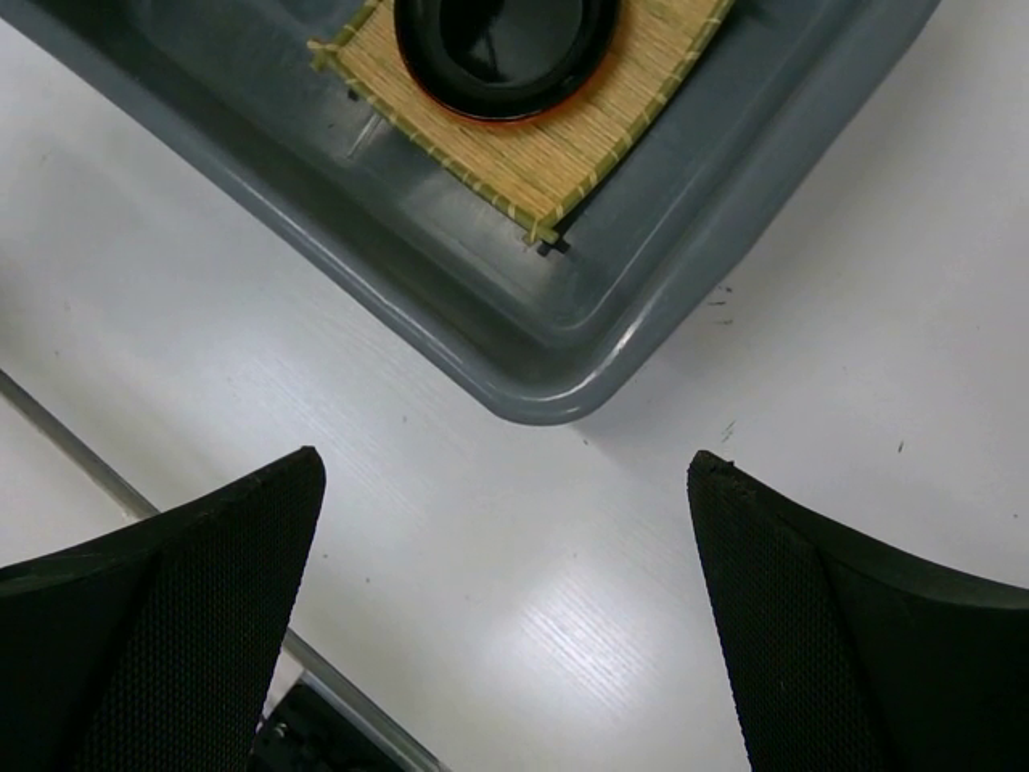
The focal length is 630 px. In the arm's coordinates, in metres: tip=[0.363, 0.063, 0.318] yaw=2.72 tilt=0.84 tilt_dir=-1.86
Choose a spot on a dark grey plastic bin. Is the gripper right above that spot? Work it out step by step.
Dark grey plastic bin: at (541, 336)
Spot straight below the gripper: (568, 409)
Error right in the image: about -0.032 m
Error up in the image: about 0.039 m
Image right, in the arm's axes = (cos(yaw), sin(yaw)) = (cos(2.72), sin(2.72)) = (-0.912, 0.409)
Image up, in the arm's axes = (-sin(yaw), cos(yaw)) = (-0.409, -0.912)
Move = error right * image right + error up * image up = -0.032 * (-0.912, 0.409) + 0.039 * (-0.409, -0.912) = (0.013, -0.049) m
New position = tip + move = (0.363, 0.063) + (0.013, -0.049) = (0.376, 0.014) m
Length of the move = sqrt(0.013^2 + (-0.049)^2) = 0.051 m
Lined up (within 0.02 m)? 0.051 >= 0.02, so no
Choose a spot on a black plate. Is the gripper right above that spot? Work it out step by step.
Black plate: at (499, 60)
Spot straight below the gripper: (568, 409)
Error right in the image: about -0.059 m
Error up in the image: about 0.227 m
Image right, in the arm's axes = (cos(yaw), sin(yaw)) = (cos(2.72), sin(2.72)) = (-0.912, 0.409)
Image up, in the arm's axes = (-sin(yaw), cos(yaw)) = (-0.409, -0.912)
Move = error right * image right + error up * image up = -0.059 * (-0.912, 0.409) + 0.227 * (-0.409, -0.912) = (-0.039, -0.231) m
New position = tip + move = (0.363, 0.063) + (-0.039, -0.231) = (0.324, -0.168) m
Length of the move = sqrt((-0.039)^2 + (-0.231)^2) = 0.234 m
Lined up (within 0.02 m)? 0.234 >= 0.02, so no
